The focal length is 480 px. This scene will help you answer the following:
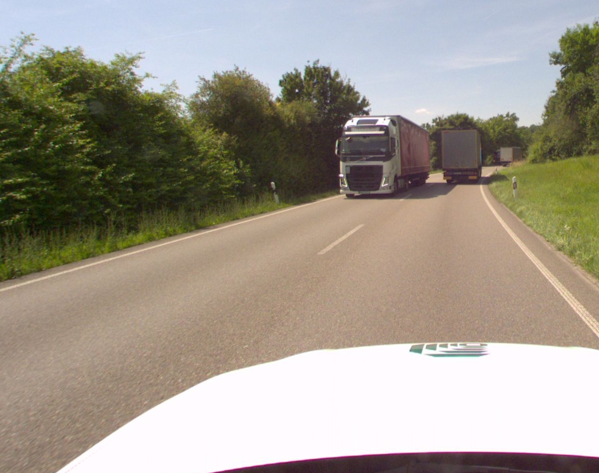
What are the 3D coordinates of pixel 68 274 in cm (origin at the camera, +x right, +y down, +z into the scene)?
(-321, 47, 861)

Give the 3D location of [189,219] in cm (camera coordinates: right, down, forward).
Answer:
(-262, -50, 1378)

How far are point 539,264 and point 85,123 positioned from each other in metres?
12.3

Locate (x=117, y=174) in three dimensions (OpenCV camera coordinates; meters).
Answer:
(-4.49, -1.71, 14.39)

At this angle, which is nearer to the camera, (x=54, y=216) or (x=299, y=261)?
(x=299, y=261)

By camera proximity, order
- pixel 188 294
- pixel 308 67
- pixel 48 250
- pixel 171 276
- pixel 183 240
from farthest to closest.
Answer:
pixel 308 67 → pixel 183 240 → pixel 48 250 → pixel 171 276 → pixel 188 294

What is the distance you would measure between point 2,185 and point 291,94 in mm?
23302

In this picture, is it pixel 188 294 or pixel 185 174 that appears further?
pixel 185 174

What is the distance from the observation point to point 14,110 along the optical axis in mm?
12741

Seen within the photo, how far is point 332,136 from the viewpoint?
3406cm

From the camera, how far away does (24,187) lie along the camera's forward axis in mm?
11419

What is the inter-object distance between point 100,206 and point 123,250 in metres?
2.78

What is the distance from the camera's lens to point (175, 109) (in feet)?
58.1

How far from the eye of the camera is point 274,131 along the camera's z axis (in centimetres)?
2542

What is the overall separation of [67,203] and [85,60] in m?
5.31

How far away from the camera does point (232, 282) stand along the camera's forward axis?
23.4 ft

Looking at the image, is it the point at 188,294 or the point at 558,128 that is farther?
the point at 558,128

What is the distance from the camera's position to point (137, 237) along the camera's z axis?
12036 mm

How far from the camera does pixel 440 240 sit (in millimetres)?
9308

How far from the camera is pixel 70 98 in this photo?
46.7 feet

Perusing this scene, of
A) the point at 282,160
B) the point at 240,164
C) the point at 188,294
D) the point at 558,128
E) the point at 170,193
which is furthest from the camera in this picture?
the point at 558,128

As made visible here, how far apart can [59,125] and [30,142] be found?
0.78 m

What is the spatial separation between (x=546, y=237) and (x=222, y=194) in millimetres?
13339
